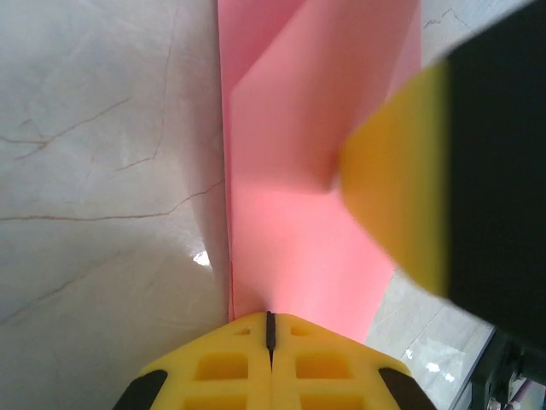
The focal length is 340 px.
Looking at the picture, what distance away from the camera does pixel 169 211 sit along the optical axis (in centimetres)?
7.2

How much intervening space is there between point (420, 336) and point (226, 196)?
152mm

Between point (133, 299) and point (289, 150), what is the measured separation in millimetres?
51

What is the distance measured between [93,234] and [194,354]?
0.03 meters

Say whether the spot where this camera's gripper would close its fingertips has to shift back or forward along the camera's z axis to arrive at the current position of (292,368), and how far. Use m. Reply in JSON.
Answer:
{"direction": "back", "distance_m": 0.029}

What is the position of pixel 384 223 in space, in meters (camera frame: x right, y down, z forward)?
(0.021, 0.003, 0.061)

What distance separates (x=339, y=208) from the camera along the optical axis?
10.3 centimetres

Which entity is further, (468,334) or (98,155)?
(468,334)

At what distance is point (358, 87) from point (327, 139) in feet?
0.07

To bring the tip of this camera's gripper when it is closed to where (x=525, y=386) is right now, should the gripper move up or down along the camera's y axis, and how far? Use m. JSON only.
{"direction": "down", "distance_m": 0.165}

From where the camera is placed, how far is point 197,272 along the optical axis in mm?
79

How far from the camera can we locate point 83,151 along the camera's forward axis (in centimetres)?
5.9

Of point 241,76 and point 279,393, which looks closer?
point 279,393

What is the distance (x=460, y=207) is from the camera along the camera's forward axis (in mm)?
46

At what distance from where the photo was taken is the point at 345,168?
0.08 meters

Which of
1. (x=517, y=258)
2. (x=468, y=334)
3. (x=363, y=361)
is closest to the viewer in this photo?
(x=517, y=258)

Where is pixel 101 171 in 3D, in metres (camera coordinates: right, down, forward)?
(-0.031, -0.006, 0.061)

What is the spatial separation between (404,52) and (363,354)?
10.8cm

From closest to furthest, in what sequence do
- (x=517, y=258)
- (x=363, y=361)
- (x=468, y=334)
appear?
(x=517, y=258), (x=363, y=361), (x=468, y=334)

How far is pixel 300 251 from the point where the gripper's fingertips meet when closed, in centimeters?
2.4

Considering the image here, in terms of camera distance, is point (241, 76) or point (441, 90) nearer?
point (441, 90)

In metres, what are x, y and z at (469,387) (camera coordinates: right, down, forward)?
(0.164, 0.147, 0.270)

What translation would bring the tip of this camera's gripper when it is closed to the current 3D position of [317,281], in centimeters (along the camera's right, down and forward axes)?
(1.4, -1.2, 1.0)

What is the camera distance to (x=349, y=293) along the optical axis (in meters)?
0.12

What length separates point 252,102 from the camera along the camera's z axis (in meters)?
0.08

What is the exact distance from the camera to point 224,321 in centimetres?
8.6

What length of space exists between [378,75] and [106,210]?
9.4cm
